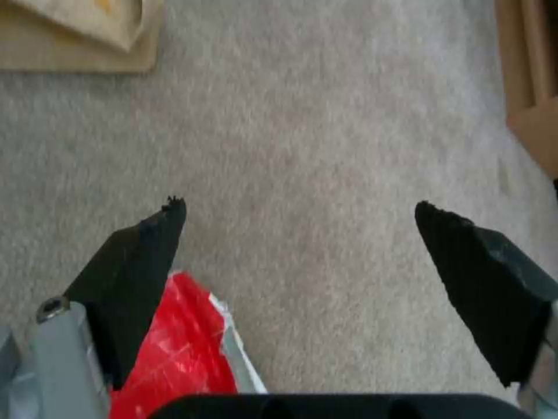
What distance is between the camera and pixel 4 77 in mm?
154

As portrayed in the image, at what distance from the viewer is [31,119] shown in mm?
157

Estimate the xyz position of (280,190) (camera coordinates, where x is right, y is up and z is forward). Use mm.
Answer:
(1, 13, 246)

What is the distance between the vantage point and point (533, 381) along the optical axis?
72 mm

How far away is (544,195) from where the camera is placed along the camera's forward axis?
2.226 feet

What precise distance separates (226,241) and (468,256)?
15.7cm

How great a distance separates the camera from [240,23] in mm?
249

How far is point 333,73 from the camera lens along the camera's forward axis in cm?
30.9

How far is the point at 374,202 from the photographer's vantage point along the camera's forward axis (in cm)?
31.6

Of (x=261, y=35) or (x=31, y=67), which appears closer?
(x=31, y=67)

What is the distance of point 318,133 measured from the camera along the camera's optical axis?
0.28m

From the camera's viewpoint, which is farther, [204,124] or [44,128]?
[204,124]

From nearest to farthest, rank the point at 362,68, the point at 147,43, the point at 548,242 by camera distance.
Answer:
1. the point at 147,43
2. the point at 362,68
3. the point at 548,242

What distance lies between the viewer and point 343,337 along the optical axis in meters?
0.26

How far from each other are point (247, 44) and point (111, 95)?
118mm

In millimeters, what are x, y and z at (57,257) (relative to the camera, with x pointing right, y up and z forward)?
(-123, -20, 155)

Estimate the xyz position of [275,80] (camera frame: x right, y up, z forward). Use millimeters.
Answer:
(-4, 90, 262)

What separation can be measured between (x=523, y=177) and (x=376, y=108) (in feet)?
1.65

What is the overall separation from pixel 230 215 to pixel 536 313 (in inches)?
7.03

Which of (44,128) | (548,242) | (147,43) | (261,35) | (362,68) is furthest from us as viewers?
(548,242)

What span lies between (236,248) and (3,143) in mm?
141

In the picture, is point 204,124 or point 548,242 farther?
point 548,242

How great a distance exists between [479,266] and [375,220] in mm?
227
